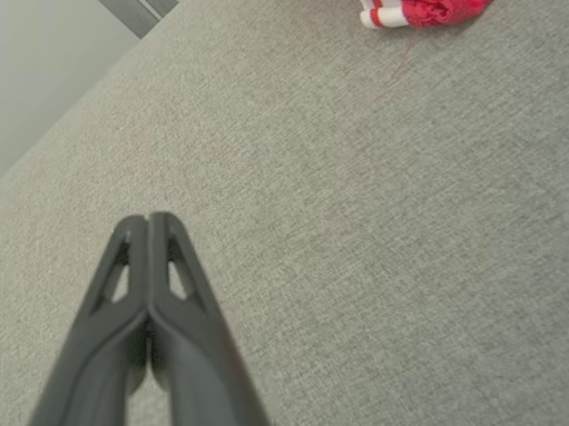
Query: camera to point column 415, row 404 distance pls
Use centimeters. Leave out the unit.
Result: 18.2
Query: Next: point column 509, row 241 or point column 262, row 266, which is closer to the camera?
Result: point column 509, row 241
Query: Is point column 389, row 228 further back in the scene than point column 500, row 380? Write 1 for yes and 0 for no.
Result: 1
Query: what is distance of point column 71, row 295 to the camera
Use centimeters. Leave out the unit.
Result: 29.1
